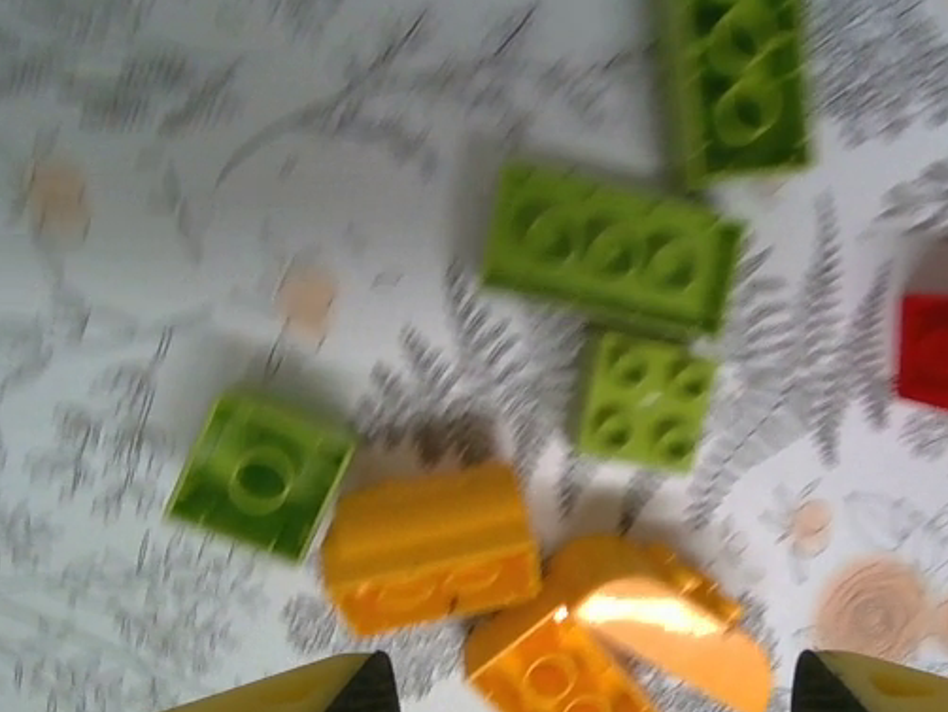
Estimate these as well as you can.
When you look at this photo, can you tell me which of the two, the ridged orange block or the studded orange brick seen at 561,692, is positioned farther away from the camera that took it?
the studded orange brick

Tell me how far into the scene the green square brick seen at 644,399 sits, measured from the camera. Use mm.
around 183 millimeters

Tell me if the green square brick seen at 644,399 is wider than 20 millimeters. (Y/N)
Y

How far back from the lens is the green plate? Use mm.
around 173 millimeters

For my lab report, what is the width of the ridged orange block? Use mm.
around 47 millimeters

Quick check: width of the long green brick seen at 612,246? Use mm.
around 33 millimeters

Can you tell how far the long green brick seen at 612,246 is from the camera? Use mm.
around 184 millimeters

